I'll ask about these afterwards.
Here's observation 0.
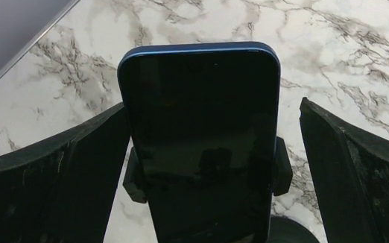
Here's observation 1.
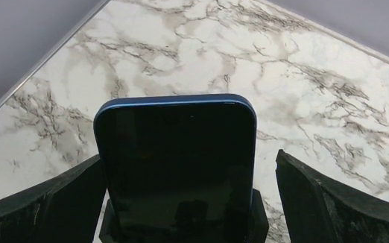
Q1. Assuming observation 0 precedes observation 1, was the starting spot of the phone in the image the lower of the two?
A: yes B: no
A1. B: no

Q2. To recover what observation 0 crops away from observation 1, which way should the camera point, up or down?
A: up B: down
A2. A: up

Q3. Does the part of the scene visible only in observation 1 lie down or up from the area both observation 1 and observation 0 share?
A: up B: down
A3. A: up

